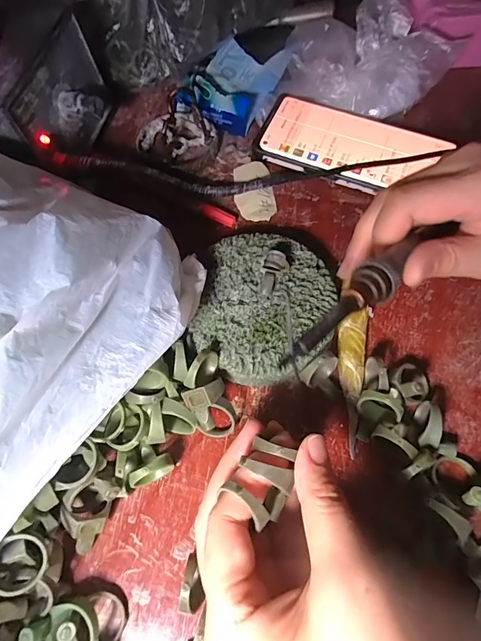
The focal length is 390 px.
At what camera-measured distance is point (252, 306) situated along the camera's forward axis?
24.7 cm

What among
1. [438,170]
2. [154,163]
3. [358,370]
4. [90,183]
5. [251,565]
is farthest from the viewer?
[154,163]

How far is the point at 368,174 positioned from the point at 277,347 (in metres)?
0.170

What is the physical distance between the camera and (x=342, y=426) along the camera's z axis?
9.34 inches

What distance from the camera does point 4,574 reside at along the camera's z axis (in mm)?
183

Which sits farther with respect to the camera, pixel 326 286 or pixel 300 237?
pixel 300 237

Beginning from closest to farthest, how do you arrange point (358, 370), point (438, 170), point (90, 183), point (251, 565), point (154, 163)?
point (251, 565), point (438, 170), point (358, 370), point (90, 183), point (154, 163)

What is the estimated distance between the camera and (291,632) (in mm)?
132

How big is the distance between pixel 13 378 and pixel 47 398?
0.021 metres

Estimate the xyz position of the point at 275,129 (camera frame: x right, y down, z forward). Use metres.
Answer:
(0.030, -0.161, 0.328)

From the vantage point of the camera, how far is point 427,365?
25.5cm

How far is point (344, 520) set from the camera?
0.153m

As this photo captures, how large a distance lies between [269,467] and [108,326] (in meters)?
0.100

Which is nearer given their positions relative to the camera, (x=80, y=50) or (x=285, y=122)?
(x=80, y=50)

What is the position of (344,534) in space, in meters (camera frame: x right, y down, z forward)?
(0.039, 0.082, 0.149)

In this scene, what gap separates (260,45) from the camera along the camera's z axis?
1.182 ft

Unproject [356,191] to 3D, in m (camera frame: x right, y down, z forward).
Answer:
(0.094, -0.105, 0.317)

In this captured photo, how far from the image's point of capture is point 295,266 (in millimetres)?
261

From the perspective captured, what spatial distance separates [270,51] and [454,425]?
35.9 centimetres

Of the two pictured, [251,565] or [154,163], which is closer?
[251,565]

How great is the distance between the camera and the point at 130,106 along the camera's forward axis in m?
0.362

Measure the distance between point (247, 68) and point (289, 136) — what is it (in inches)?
3.26

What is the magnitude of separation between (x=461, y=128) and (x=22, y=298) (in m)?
0.398
